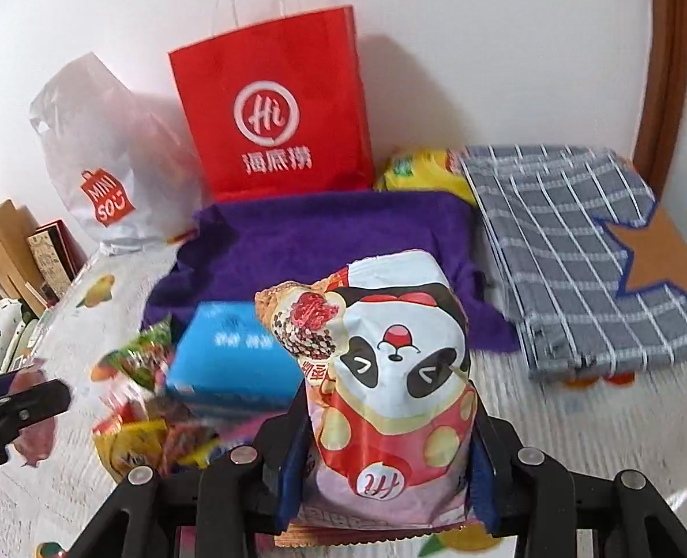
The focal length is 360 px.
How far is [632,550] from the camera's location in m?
0.033

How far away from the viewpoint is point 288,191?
18.33 inches

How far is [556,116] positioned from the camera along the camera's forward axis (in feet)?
1.444

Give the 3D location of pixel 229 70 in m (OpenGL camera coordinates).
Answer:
(-0.142, 0.249, -0.357)

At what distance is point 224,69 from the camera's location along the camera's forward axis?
14.04 inches

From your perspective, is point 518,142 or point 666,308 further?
point 518,142

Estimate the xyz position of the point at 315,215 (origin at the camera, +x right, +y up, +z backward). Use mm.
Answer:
(-37, 83, -463)

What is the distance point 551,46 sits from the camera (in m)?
0.370

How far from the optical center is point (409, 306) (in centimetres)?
8.7

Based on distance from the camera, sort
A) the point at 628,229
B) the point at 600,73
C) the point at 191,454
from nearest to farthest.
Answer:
the point at 191,454
the point at 628,229
the point at 600,73

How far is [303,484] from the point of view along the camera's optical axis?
78 mm

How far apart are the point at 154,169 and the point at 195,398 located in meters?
0.342

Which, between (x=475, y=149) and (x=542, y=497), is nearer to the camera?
(x=542, y=497)

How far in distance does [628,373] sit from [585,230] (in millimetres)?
182

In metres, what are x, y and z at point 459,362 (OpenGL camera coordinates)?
(0.028, -0.020, -0.082)

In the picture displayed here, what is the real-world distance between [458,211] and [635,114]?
400mm

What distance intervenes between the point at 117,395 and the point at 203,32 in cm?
50.3

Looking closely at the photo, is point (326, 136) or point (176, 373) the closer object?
point (176, 373)

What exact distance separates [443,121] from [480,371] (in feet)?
1.261

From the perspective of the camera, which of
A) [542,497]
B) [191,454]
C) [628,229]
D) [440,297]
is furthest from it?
[628,229]

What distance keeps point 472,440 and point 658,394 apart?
10.99 inches

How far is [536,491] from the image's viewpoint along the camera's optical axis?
0.184 feet

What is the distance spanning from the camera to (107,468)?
194 mm
